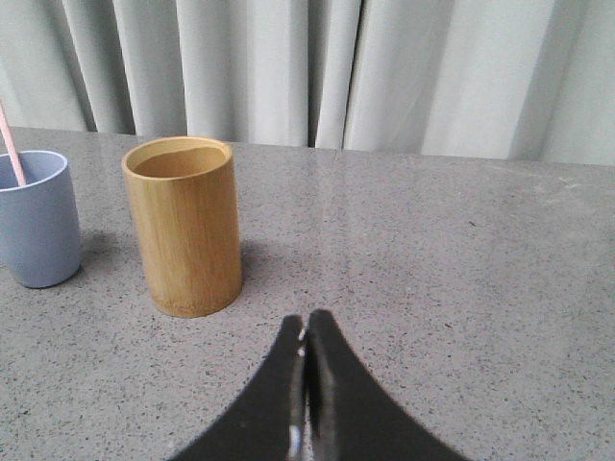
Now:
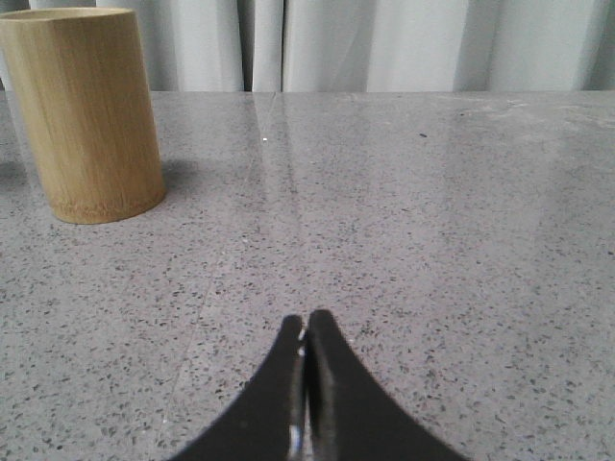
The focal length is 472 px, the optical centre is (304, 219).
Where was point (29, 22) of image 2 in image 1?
[154, 181]
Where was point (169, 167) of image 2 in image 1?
[244, 250]
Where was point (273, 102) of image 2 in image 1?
[334, 164]
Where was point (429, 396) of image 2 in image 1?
out of view
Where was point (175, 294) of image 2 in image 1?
hidden
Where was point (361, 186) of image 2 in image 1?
[410, 290]
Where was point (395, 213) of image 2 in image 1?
[438, 329]
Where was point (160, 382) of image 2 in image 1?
out of view
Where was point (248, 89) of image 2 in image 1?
[312, 143]
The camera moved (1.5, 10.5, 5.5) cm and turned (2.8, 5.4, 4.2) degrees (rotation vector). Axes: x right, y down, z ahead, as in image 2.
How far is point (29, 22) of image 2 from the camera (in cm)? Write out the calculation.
Same point in image 1: (154, 181)
Lens distortion: small
With the camera's turn undone = (154, 181) rotated by (-2.8, -5.4, -4.2) degrees = (102, 216)
Disparity in y = 216 − 22 = 194 px
Pixels from centre = 216 − 219 = -3 px
Depth = (focal length × move down − pixels from centre × move ahead) / disparity = (472 × 10.5 − (-3) × 5.5) / 194 = (4956 − (-16.5)) / 194 = 4972.5 / 194 = 25.6 cm
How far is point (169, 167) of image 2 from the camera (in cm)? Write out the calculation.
Same point in image 1: (244, 250)
Lens distortion: small
With the camera's turn undone = (244, 250) rotated by (-2.8, -5.4, -4.2) degrees = (201, 280)
Disparity in y = 280 − 167 = 113 px
Pixels from centre = 280 − 219 = 61 px
Depth = (focal length × move down − pixels from centre × move ahead) / disparity = (472 × 10.5 − 61 × 5.5) / 113 = (4956 − 335.5) / 113 = 4620.5 / 113 = 40.9 cm
